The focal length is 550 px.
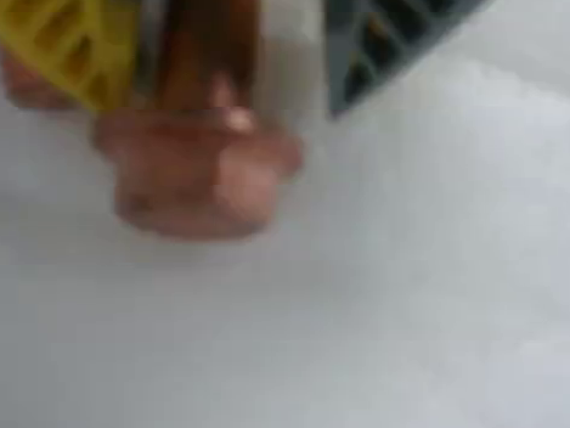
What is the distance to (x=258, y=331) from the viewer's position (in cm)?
12.3

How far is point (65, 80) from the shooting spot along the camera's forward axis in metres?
0.091

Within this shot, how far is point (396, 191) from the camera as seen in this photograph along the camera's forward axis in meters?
0.120

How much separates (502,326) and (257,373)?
5.6cm

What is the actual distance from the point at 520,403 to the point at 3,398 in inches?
4.56

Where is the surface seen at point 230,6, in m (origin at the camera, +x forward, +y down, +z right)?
(0.101, -0.037, -0.010)

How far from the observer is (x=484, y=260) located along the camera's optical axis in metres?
0.121

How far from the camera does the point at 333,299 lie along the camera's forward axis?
122 millimetres

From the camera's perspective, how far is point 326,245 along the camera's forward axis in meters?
0.121

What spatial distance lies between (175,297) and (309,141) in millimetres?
45

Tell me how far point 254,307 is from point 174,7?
63 millimetres

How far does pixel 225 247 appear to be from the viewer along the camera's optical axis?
0.121 m

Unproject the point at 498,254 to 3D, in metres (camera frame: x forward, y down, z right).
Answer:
(0.120, 0.009, 0.047)

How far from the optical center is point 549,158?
11.9 centimetres

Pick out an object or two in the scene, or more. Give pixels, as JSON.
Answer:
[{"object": "copper bolt", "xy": [199, 172]}]
